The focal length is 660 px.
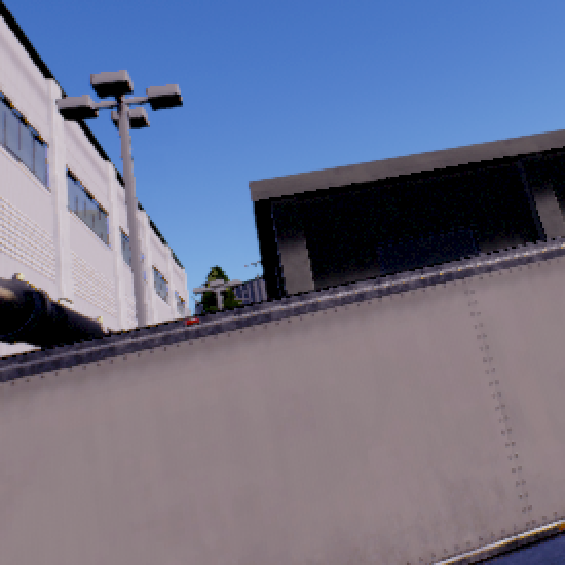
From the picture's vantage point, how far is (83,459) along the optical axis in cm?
698

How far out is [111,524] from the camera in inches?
271

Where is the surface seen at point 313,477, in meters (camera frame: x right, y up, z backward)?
(0.38, -1.77, -6.89)

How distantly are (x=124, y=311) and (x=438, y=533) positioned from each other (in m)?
25.0

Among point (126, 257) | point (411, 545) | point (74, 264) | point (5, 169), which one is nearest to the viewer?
point (411, 545)

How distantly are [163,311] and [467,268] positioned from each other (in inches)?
1447

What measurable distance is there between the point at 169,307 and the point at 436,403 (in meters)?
39.6

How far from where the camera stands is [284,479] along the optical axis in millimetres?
6898

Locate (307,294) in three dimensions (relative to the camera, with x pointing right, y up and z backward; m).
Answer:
(0.31, -0.08, -7.22)

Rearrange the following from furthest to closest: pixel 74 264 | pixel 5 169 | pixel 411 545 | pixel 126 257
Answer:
1. pixel 126 257
2. pixel 74 264
3. pixel 5 169
4. pixel 411 545

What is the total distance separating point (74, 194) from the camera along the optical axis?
26082 millimetres

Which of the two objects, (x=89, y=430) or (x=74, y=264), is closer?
(x=89, y=430)

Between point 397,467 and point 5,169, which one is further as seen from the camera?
point 5,169

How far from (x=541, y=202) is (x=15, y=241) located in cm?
1774

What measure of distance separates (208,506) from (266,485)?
1.71 feet

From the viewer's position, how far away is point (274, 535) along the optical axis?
6.82 metres

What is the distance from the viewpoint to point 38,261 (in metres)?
20.7

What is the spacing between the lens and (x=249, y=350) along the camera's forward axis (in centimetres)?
710

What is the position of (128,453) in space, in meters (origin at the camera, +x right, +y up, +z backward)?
(-1.29, -1.45, -6.98)

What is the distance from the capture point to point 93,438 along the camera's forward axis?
23.0ft

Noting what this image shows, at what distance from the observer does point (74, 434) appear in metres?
7.01

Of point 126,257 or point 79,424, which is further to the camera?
point 126,257

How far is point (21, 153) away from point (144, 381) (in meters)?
15.6
